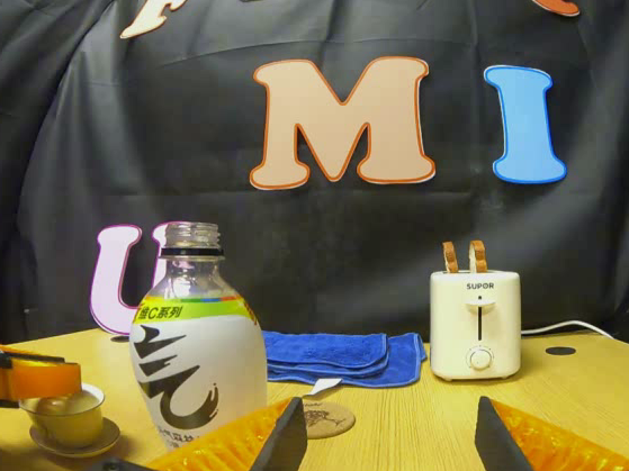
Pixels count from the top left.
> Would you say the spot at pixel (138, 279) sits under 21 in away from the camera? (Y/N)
N
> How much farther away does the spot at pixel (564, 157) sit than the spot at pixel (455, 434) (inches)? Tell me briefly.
Around 12.9 in, I think.
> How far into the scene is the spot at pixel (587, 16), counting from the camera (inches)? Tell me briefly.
That's 23.2 in.
